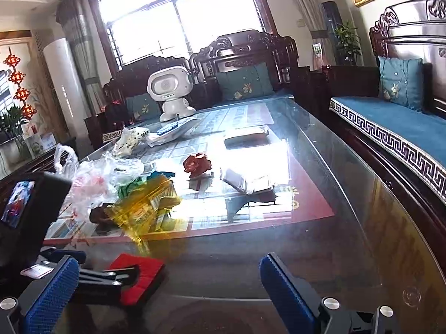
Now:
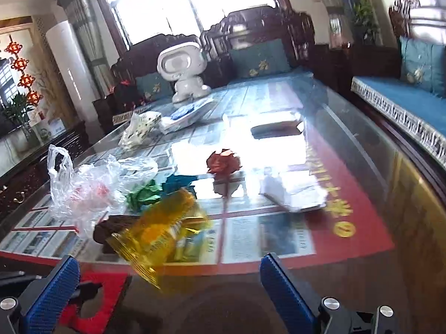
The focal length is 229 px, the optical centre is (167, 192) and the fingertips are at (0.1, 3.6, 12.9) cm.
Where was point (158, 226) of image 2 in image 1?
[142, 205]
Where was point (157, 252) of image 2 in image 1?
[142, 225]
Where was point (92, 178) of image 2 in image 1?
[92, 169]
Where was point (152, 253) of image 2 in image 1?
[138, 226]
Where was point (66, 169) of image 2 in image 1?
[71, 161]
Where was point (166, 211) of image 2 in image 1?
[148, 191]
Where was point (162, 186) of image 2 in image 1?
[146, 179]
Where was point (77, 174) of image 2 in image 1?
[79, 167]
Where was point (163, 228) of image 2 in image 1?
[146, 206]
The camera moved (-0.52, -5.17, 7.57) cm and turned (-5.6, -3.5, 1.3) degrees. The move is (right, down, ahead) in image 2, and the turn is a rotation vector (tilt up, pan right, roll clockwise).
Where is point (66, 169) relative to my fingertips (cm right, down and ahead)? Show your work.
In image 1: (71, 161)
Lens distortion: small
Corrected for the turn = (71, 161) rotated by (5.6, 3.5, -1.3) degrees = (85, 141)
Shift in y = 141 - 169 = -28 px
Pixels from centre = 141 - 192 = -51 px
Depth = (focal length * move down - pixels from centre * move ahead) / shift = (229 * (-5.17) - (-51) * 7.57) / (-28) = (-1183.93 - (-386.07)) / (-28) = -797.86 / (-28) = 28.5 cm
Right of the camera ≈ -13.6 cm
Down from the camera ≈ -3.1 cm
From the fingertips = (right, down, depth) - fingertips = (-13.6, -3.1, 28.5) - (0.1, 3.6, 12.9) = (-13.7, -6.7, 15.6) cm
Between the fingers? no
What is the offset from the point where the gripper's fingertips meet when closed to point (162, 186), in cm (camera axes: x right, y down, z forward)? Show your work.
In image 1: (146, 179)
Lens distortion: small
Corrected for the turn = (146, 179) rotated by (5.6, 3.5, -1.3) degrees = (159, 157)
Shift in y = 157 - 186 = -29 px
Pixels from centre = 157 - 192 = -35 px
Depth = (focal length * move down - pixels from centre * move ahead) / shift = (229 * (-5.17) - (-35) * 7.57) / (-29) = (-1183.93 - (-264.95)) / (-29) = -918.98 / (-29) = 31.7 cm
Right of the camera = (x - centre x) * depth / focal length = (162 - 167) * 31.7 / 229 = -0.7 cm
Down from the camera = (y - centre y) * depth / focal length = (186 - 192) * 31.7 / 229 = -0.8 cm
From the fingertips = (right, down, depth) - fingertips = (-0.7, -0.8, 31.7) - (0.1, 3.6, 12.9) = (-0.8, -4.4, 18.8) cm
Between the fingers? no
